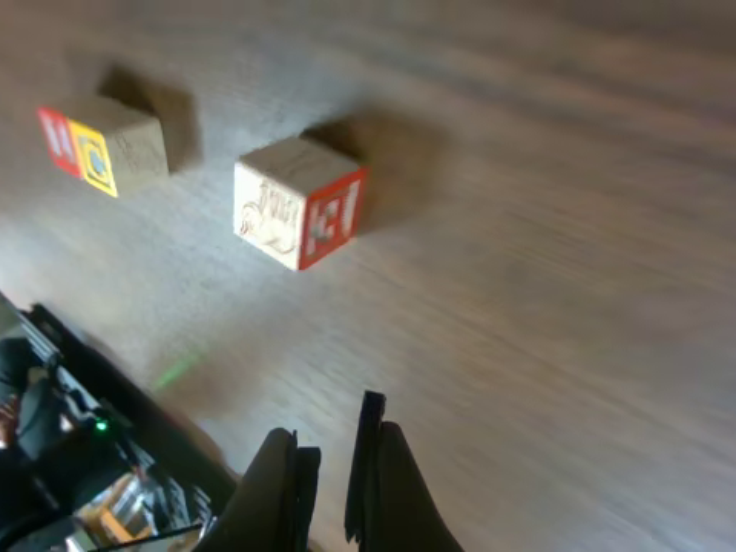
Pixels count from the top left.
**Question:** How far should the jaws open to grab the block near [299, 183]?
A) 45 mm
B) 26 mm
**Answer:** A

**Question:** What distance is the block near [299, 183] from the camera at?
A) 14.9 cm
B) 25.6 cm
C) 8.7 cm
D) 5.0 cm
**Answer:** A

